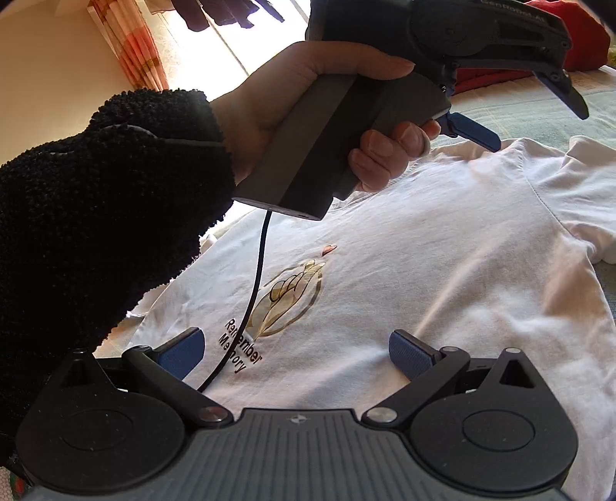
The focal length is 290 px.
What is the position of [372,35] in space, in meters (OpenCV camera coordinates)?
(0.035, -0.107, 0.099)

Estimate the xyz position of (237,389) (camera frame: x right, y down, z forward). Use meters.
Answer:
(-0.043, 0.087, 0.185)

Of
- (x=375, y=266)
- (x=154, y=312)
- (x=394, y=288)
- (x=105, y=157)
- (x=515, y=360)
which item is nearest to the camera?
(x=515, y=360)

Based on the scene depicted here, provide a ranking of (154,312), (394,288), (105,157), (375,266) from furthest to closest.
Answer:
1. (154,312)
2. (375,266)
3. (394,288)
4. (105,157)

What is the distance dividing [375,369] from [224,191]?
0.379 feet

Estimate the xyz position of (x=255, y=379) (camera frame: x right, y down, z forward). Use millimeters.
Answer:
(-30, 79, 184)

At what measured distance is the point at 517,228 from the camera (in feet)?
0.46

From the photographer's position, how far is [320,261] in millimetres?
249

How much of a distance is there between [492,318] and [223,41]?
3.08 metres

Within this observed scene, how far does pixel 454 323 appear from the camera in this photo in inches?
5.04

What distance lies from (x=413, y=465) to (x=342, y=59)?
14.6cm

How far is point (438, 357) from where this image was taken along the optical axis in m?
0.09

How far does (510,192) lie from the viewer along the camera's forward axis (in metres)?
0.17

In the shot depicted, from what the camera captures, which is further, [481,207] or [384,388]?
[481,207]

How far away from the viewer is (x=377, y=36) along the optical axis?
9.9 cm

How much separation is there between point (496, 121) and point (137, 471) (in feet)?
1.49

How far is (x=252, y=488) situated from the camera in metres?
0.04

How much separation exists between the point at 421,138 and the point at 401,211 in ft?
0.40

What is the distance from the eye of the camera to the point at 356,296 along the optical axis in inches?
7.49

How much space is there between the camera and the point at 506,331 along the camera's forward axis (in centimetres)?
10.5

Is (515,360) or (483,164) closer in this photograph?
(515,360)

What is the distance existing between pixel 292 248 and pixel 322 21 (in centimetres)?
22.6

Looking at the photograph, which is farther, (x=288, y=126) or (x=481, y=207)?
(x=481, y=207)
